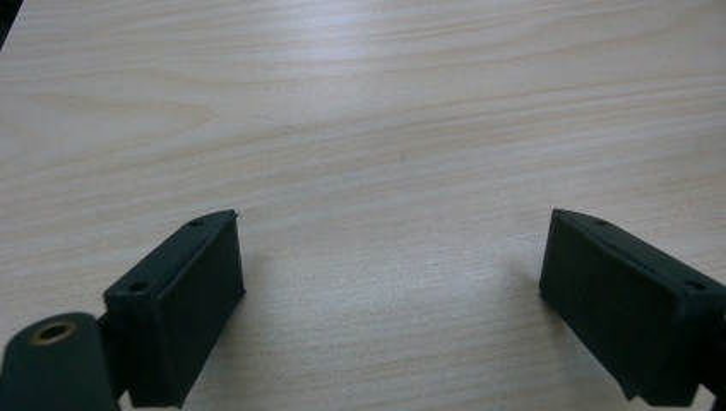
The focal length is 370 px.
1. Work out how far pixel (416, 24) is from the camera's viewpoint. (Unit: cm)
From the viewpoint of this photo, pixel (416, 24) is 15.6 centimeters away.
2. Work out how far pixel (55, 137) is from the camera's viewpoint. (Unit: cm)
From the viewpoint of this photo, pixel (55, 137) is 12.8 centimeters away.
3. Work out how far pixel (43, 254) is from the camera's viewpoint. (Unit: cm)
From the viewpoint of this photo, pixel (43, 254) is 10.8 centimeters away.
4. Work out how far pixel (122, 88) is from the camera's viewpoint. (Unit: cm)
From the viewpoint of this photo, pixel (122, 88) is 13.9 centimeters away.
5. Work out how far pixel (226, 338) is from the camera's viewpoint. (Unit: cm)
From the viewpoint of this photo, pixel (226, 338) is 9.5 centimeters away.
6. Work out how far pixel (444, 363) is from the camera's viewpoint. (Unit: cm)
From the viewpoint of this photo, pixel (444, 363) is 9.3 centimeters away.
